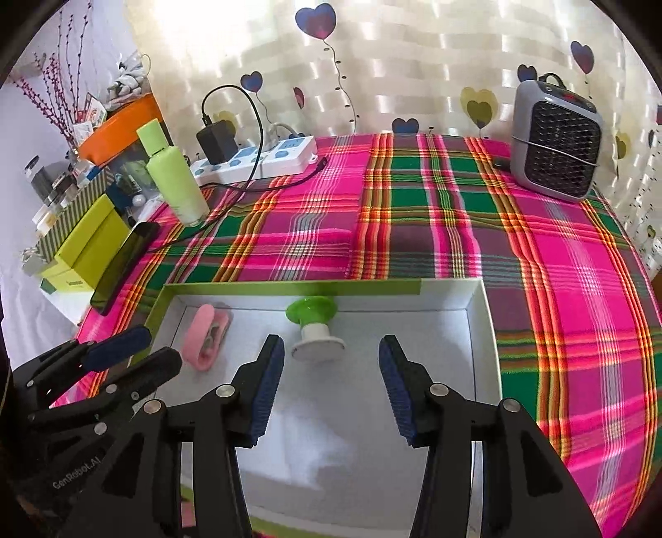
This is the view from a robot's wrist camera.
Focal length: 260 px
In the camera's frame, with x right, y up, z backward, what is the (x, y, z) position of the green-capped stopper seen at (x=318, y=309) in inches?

-0.3, -0.7, -6.0

